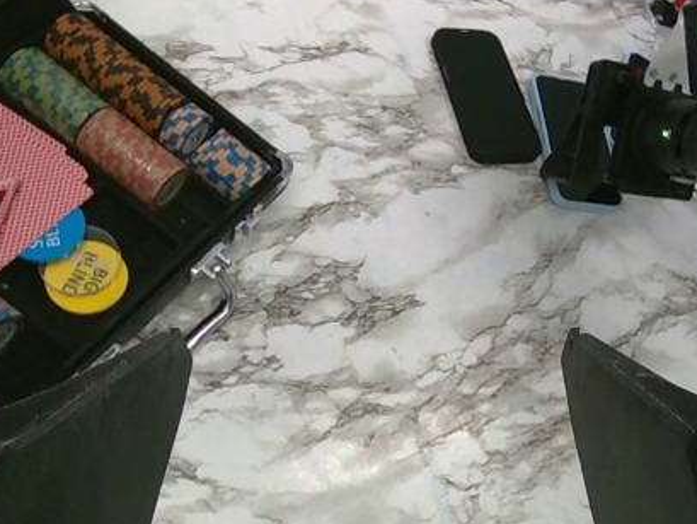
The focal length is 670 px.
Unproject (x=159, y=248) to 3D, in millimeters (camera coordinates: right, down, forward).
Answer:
(-129, -9, 471)

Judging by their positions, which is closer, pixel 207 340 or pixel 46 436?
pixel 46 436

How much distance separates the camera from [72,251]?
17.69 inches

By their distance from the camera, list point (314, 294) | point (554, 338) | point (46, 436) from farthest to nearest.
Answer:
point (554, 338) → point (314, 294) → point (46, 436)

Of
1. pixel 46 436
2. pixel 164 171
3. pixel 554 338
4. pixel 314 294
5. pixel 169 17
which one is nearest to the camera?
pixel 46 436

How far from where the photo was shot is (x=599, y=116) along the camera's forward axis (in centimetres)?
51.4

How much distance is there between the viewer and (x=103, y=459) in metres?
0.112

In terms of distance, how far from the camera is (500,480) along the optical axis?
475 millimetres

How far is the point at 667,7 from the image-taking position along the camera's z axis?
51.1 centimetres

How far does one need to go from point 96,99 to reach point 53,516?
1.390 ft

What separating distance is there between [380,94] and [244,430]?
320 mm

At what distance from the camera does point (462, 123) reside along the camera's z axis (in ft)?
1.980

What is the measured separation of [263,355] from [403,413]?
108 mm

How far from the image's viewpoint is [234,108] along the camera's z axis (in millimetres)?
554

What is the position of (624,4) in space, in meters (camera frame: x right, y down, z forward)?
(0.328, -0.306, 0.766)

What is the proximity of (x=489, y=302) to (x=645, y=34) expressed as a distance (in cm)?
43.2

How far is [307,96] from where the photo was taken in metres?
0.579

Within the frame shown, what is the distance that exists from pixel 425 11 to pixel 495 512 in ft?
1.555

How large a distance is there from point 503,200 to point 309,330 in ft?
0.722

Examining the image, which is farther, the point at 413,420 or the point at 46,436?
the point at 413,420

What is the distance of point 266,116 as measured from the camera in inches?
21.99

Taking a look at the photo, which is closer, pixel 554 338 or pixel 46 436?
pixel 46 436

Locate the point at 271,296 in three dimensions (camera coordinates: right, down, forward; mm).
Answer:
(-55, 25, 491)
